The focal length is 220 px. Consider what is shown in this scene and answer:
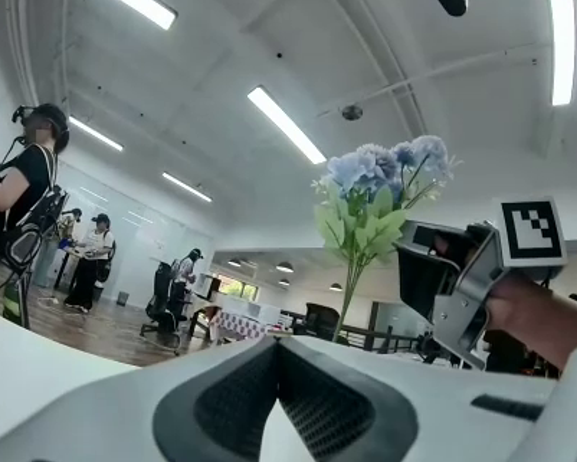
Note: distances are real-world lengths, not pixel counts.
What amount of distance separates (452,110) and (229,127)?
3469mm

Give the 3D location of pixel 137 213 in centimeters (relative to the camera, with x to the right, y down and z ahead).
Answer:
(-361.0, -42.8, 454.7)

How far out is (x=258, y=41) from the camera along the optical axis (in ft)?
6.955

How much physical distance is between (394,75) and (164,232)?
5.533 meters

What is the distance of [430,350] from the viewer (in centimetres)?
165.0

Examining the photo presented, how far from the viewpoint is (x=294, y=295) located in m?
5.956

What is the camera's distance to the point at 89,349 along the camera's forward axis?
1636 mm

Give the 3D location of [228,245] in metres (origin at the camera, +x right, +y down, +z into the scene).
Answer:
(-1.641, 0.390, 5.757)

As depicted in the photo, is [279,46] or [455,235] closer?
[455,235]

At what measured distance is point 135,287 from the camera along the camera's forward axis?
14.347 feet

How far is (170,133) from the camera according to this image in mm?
4076

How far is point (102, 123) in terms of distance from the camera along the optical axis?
369.1 cm

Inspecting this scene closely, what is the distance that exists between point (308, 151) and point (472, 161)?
93.92 inches

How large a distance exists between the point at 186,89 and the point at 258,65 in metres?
1.377

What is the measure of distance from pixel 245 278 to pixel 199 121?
4.403 meters

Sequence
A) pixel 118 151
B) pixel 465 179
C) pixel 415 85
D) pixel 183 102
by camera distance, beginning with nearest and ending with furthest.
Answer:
pixel 415 85, pixel 465 179, pixel 183 102, pixel 118 151

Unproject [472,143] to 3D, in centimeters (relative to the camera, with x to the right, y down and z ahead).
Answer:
(252.7, -120.3, 238.4)

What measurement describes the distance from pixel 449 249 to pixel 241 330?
2802mm

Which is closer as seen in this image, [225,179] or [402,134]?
[402,134]

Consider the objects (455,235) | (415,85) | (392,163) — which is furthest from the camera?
(415,85)

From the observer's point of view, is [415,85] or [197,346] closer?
[415,85]

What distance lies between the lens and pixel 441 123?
7.602 feet

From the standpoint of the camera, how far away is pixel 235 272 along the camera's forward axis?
6214mm
